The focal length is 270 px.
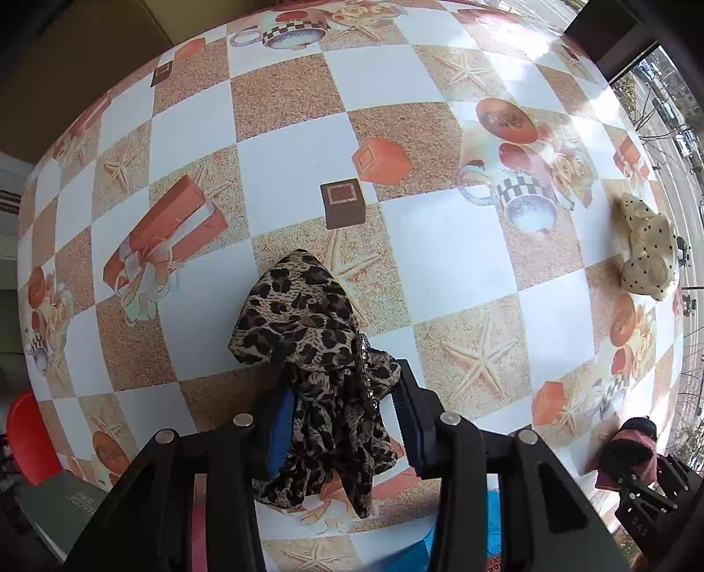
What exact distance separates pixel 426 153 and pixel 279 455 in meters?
0.154

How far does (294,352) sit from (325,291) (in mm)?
36

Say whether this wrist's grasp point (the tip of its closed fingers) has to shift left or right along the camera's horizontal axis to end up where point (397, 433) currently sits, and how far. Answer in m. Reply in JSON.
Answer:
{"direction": "right", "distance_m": 0.028}

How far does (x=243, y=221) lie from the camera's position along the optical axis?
5.04 inches

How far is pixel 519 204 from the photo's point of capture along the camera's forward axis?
5.03 inches

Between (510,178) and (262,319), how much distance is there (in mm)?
155

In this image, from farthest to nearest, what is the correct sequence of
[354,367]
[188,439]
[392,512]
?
[392,512] > [354,367] > [188,439]

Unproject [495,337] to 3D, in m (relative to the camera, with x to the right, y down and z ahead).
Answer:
(0.080, 0.020, 0.128)

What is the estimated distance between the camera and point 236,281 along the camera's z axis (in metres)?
0.128

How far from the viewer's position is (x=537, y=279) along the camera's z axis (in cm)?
12.8

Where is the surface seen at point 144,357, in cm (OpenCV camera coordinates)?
(-12.1, 3.5, 12.8)

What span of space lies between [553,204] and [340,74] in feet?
0.522

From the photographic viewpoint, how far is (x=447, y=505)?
0.045 meters

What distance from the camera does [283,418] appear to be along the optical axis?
8.3 centimetres

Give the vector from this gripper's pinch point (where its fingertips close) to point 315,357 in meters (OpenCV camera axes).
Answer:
(-0.010, -0.015, -0.040)

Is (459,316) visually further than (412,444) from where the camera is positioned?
Yes

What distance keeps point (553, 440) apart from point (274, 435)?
18.3 cm

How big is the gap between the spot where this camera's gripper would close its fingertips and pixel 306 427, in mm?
39

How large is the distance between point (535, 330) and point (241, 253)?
167mm

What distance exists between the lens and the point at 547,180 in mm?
127

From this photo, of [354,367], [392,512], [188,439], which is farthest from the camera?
[392,512]

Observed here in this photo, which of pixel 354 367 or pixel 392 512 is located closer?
pixel 354 367

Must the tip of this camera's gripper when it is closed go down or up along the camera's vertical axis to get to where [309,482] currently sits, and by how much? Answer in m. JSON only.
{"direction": "down", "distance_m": 0.042}

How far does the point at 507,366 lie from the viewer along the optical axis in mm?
127

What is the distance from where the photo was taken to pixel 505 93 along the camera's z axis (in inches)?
5.00

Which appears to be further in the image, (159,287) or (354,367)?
(159,287)

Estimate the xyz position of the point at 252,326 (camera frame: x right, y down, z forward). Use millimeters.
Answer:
(-32, 9, 88)
